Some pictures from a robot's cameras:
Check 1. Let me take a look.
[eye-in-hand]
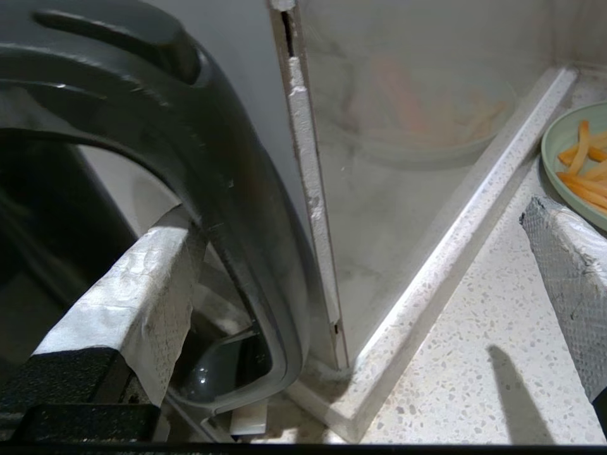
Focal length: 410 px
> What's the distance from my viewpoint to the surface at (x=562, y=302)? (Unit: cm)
~10.0 cm
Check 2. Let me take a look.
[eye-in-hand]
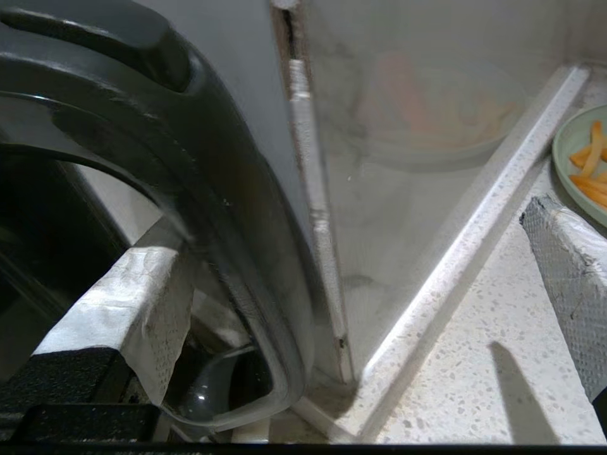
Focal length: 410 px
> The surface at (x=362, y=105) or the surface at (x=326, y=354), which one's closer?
the surface at (x=362, y=105)
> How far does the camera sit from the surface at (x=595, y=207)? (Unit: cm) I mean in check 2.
~28.3 cm
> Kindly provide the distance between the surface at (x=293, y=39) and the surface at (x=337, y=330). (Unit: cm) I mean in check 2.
~11.2 cm
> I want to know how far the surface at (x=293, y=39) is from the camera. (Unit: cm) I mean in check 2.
~8.6 cm
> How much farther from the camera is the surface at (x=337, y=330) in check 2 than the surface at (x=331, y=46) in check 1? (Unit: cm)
5.7 cm
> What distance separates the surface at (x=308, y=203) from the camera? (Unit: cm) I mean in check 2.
~11.5 cm
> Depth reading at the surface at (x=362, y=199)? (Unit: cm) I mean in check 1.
~15.1 cm
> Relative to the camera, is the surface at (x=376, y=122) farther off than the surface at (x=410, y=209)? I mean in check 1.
no
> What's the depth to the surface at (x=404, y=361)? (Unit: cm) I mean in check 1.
~24.0 cm
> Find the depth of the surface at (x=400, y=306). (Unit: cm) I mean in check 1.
~23.3 cm
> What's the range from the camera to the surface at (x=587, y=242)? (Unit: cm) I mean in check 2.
~9.5 cm
